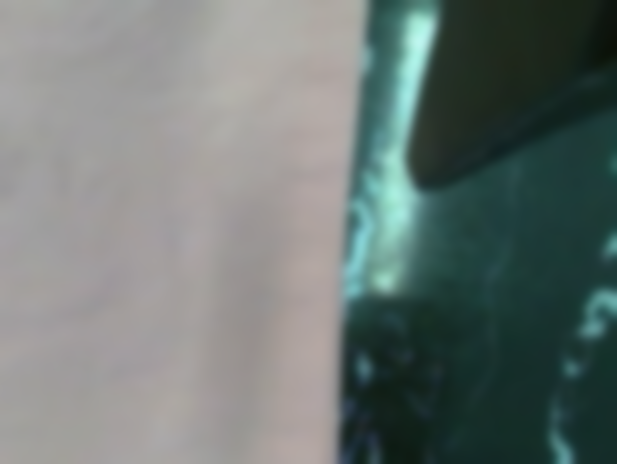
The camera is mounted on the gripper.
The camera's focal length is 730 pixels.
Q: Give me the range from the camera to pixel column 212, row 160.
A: 12.9 inches
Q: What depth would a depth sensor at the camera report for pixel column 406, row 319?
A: 12.9 inches
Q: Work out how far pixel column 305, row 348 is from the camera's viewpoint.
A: 12.7 inches
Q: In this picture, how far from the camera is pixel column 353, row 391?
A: 12.8 inches
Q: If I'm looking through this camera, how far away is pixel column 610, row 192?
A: 13.4 inches
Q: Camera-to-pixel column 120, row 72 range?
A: 12.9 inches
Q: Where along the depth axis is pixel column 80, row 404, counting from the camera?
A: 12.4 inches
